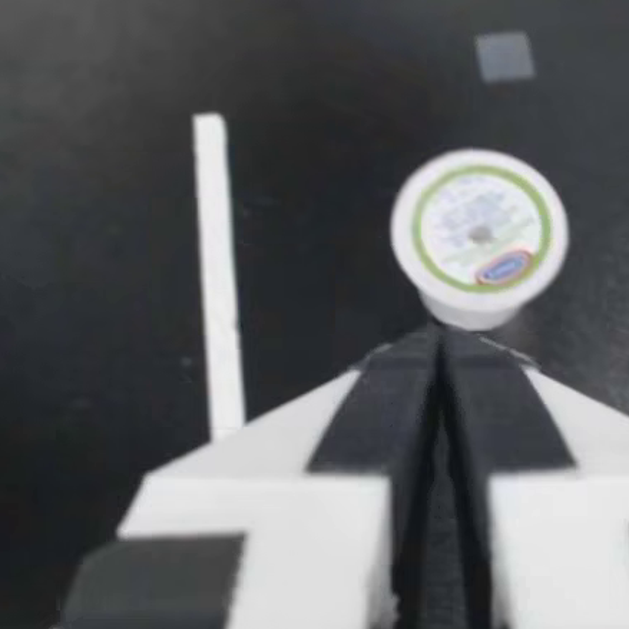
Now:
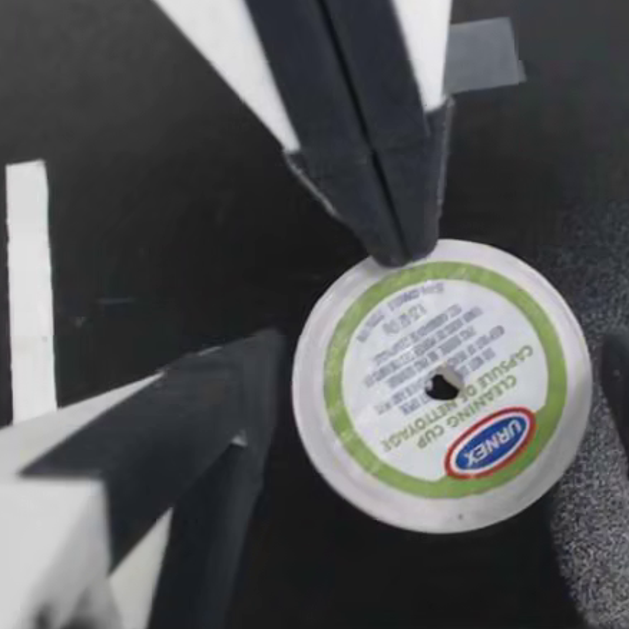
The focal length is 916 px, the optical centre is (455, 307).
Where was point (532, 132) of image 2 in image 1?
[537, 95]
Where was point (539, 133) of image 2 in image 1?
[542, 96]
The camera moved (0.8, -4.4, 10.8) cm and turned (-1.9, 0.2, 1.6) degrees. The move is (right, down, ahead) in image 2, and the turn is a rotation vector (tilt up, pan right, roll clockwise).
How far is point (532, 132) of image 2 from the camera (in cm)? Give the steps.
Match in image 1: (537, 95)
Lens distortion: small
With the camera's turn undone = (537, 95) rotated by (1.9, -0.2, -1.6) degrees = (528, 61)
Disparity in y = 61 - 132 = -71 px
Pixels from centre = 61 - 307 = -246 px
Depth = (focal length × move down - pixels from centre × move ahead) / disparity = (916 × (-4.4) - (-246) × 10.8) / (-71) = (-4030.4 - (-2656.8)) / (-71) = -1373.6 / (-71) = 19.3 cm
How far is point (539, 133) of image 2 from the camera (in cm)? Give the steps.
Match in image 1: (542, 96)
Lens distortion: small
With the camera's turn undone = (542, 96) rotated by (1.9, -0.2, -1.6) degrees = (533, 61)
Disparity in y = 61 - 133 = -72 px
Pixels from centre = 61 - 307 = -246 px
Depth = (focal length × move down - pixels from centre × move ahead) / disparity = (916 × (-4.4) - (-246) × 10.8) / (-72) = (-4030.4 - (-2656.8)) / (-72) = -1373.6 / (-72) = 19.1 cm
